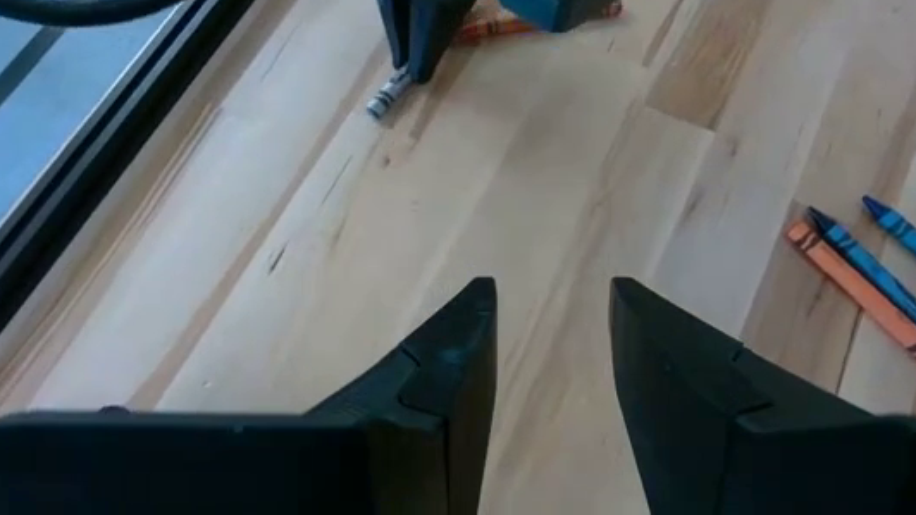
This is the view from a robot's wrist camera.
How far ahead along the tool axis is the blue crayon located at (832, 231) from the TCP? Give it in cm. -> Looks like 13.5 cm.
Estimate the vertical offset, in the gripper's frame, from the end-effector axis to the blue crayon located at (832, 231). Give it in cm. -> The TCP, moving up or down in the gripper's frame to center on the blue crayon located at (832, 231), needs to go 3.9 cm down.
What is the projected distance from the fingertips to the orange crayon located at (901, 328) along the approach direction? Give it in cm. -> Around 10.7 cm to go.
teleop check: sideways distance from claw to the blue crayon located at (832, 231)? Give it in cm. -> Roughly 13.5 cm right for the blue crayon located at (832, 231).
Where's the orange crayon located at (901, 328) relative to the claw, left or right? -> Right!
